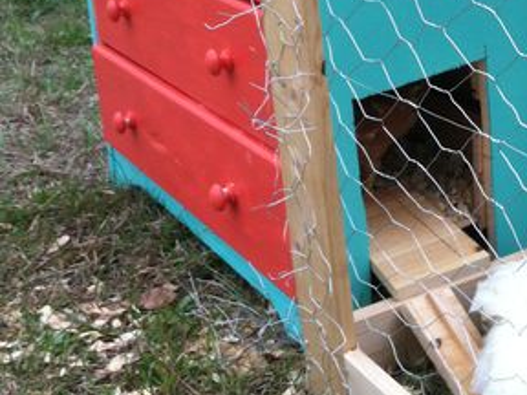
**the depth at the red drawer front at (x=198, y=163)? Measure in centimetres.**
234 centimetres

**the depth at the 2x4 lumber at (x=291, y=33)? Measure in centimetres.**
195 centimetres

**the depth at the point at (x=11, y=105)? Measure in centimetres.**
303 centimetres

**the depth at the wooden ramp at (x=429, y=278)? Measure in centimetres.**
213 centimetres

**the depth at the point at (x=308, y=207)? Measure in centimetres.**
200 centimetres

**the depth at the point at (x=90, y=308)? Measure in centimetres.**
233 centimetres

